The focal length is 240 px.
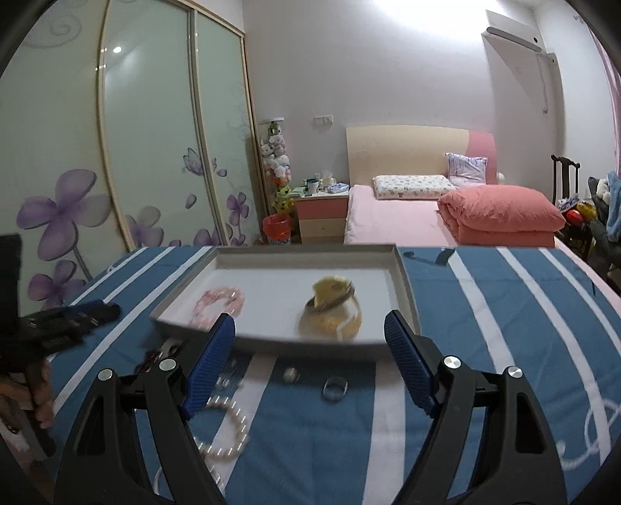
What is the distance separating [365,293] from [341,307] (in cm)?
7.3

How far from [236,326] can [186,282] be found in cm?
12.9

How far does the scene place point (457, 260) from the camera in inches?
14.44

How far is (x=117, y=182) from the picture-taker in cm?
80.3

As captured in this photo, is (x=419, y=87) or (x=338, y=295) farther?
(x=419, y=87)

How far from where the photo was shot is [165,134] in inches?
42.47

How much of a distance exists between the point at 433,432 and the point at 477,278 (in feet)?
1.156

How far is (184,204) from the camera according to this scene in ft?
4.316

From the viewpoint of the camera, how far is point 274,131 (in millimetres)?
1951

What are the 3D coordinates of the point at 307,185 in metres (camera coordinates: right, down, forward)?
(-0.025, -0.595, 2.075)

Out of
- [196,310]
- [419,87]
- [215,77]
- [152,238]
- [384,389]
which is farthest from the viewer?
[419,87]

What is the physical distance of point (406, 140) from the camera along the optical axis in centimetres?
185.0

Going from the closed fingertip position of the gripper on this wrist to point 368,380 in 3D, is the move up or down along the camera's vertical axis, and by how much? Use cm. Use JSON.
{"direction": "down", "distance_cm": 8.5}

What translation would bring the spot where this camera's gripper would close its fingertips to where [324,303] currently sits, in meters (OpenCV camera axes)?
(0.014, 0.022, 0.137)

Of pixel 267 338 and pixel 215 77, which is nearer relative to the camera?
pixel 267 338

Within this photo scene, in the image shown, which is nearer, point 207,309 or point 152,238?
point 207,309

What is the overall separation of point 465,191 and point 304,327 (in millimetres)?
1257

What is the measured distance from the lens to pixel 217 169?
1.605m

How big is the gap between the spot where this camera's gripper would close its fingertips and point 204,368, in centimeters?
6.8

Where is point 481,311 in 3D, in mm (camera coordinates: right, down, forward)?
(223, 77, 248)

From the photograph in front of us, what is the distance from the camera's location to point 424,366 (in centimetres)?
7.1

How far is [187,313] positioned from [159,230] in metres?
1.048

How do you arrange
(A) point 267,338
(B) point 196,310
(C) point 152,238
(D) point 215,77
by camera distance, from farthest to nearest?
1. (D) point 215,77
2. (C) point 152,238
3. (B) point 196,310
4. (A) point 267,338

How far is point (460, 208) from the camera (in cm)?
101.6

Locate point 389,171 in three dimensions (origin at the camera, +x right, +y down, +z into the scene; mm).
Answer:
(709, -727, 1997)

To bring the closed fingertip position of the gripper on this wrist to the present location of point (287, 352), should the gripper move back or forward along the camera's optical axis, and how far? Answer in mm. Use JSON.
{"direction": "forward", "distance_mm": 98}

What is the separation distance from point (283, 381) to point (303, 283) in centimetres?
17.3
